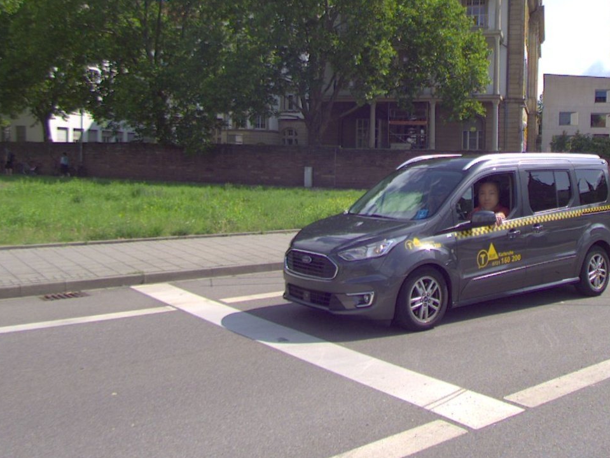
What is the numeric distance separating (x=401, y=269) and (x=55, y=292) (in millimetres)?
4687

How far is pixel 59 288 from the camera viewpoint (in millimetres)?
8521

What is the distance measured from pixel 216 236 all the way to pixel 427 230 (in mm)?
7062

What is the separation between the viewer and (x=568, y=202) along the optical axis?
24.9 feet

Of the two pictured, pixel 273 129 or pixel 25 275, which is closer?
pixel 25 275

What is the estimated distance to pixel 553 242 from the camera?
23.7ft

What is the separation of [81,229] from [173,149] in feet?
95.6

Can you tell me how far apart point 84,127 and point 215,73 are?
45233 mm

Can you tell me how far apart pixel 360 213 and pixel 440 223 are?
108cm

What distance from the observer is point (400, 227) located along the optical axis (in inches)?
246

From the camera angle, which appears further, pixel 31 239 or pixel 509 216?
pixel 31 239

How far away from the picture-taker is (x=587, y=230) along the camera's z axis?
772 centimetres

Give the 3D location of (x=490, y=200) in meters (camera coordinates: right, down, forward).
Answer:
(2.25, -0.32, 7.44)

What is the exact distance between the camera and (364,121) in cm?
4611

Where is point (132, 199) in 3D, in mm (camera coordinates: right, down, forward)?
(-4706, -835, 18201)

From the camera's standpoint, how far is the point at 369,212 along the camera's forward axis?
23.0ft

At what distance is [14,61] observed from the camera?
38.7m

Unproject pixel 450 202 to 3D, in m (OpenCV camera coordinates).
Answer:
(1.86, -0.33, 7.89)

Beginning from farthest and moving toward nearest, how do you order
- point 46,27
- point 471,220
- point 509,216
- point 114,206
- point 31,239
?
point 46,27 > point 114,206 > point 31,239 > point 509,216 > point 471,220

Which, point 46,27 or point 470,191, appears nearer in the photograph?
point 470,191

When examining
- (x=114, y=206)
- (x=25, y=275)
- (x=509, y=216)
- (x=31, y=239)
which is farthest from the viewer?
(x=114, y=206)

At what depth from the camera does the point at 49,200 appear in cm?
1686

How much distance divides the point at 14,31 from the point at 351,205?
132ft
